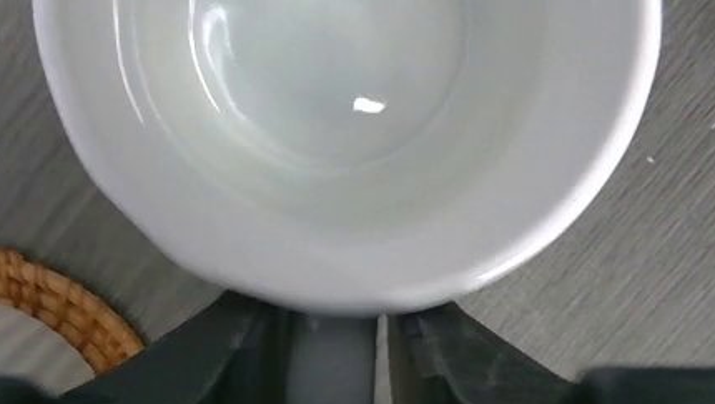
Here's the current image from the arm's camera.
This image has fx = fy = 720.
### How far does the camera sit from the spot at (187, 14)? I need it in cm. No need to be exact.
12

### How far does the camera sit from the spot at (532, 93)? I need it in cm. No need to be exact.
11

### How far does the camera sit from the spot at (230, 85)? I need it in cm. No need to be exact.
12

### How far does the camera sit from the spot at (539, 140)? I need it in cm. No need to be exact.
11

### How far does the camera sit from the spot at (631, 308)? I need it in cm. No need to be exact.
21

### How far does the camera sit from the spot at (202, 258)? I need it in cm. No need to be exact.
10

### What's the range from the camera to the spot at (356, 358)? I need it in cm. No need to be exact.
12

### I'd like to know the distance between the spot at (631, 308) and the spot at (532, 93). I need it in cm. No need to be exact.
12

